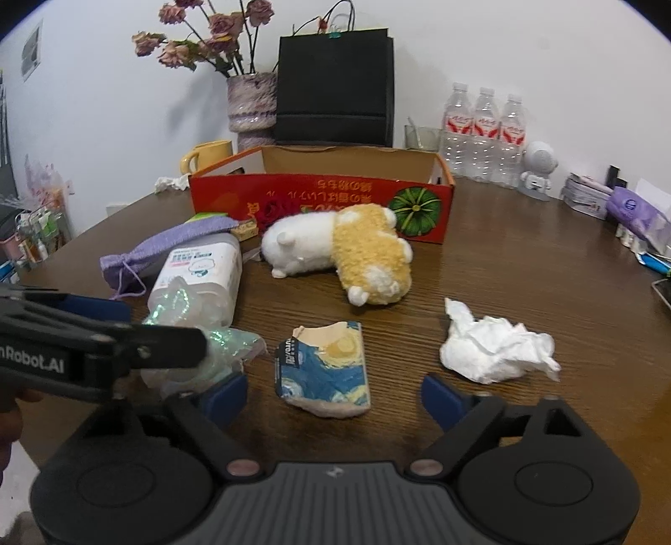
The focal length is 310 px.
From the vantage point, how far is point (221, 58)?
540mm

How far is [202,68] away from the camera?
0.669 m

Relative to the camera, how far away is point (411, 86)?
1.910 ft

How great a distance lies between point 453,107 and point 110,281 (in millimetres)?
688

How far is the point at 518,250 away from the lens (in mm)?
338

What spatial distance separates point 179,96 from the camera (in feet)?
2.419

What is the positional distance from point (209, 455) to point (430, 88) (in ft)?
2.532

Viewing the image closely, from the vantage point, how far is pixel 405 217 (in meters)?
0.327

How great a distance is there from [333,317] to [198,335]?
12.1 cm

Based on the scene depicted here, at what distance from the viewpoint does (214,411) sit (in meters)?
0.095

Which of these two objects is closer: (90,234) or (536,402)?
(536,402)

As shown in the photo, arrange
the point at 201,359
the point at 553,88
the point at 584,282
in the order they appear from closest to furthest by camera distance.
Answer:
1. the point at 201,359
2. the point at 584,282
3. the point at 553,88

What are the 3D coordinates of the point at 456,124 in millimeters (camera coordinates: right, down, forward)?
(256, -379, 556)

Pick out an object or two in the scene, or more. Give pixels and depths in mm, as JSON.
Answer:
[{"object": "plush toy", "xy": [340, 252], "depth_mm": 243}, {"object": "red box", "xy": [323, 197], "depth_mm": 334}, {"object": "blue tissue pack", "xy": [325, 369], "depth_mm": 166}]

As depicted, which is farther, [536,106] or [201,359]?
[536,106]

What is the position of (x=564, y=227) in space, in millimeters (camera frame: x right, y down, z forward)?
(398, -129, 428)

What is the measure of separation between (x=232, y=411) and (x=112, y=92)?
53.62 inches

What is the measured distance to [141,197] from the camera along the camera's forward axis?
1.007 metres
